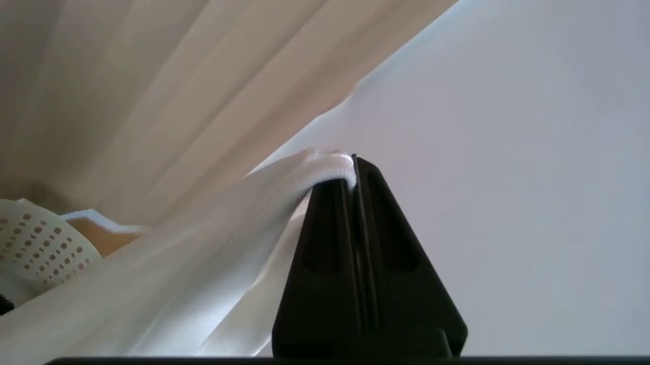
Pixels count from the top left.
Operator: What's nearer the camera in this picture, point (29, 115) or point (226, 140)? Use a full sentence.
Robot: Comparing point (29, 115) with point (226, 140), the nearer to the camera is point (29, 115).
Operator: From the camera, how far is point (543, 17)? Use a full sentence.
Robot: As far as I can tell, point (543, 17) is 64.6 cm from the camera.
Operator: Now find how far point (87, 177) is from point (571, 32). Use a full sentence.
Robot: Point (571, 32) and point (87, 177) are 124.5 cm apart.
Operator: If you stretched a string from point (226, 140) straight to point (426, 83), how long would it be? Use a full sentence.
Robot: Measured point to point, point (226, 140) and point (426, 83) are 57.2 cm apart.
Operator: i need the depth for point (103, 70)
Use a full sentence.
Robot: Point (103, 70) lies at roughly 68.6 cm from the camera.
